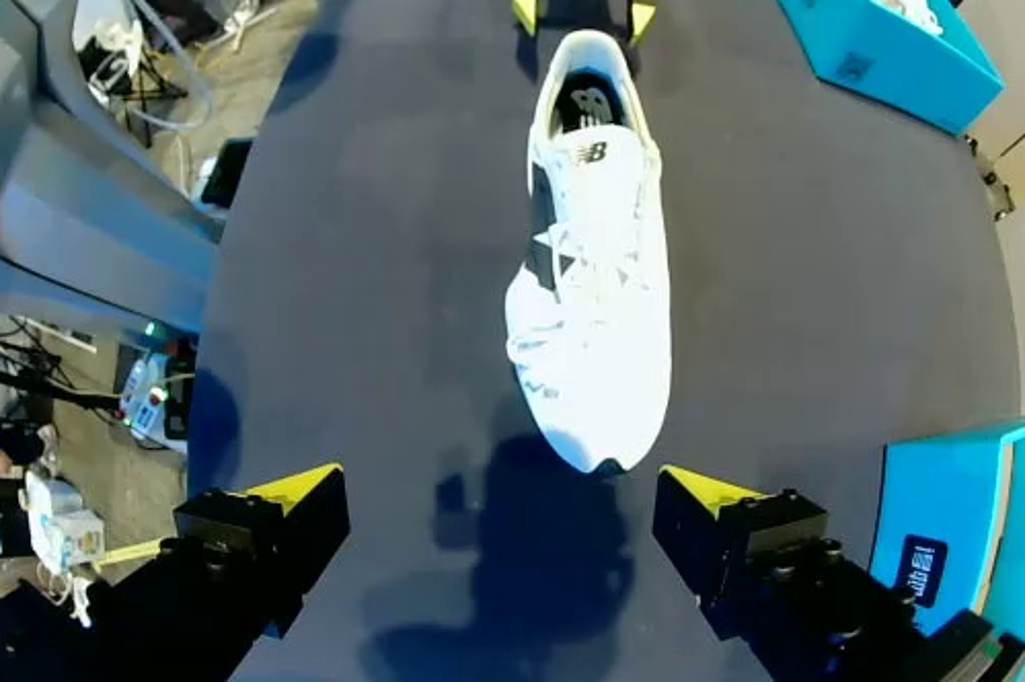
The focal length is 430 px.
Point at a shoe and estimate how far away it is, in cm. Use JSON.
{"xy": [590, 288], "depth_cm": 23.8}
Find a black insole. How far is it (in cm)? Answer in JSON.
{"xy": [586, 99], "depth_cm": 31.2}
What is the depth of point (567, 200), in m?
0.247
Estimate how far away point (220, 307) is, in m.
0.353
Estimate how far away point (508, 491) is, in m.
0.293
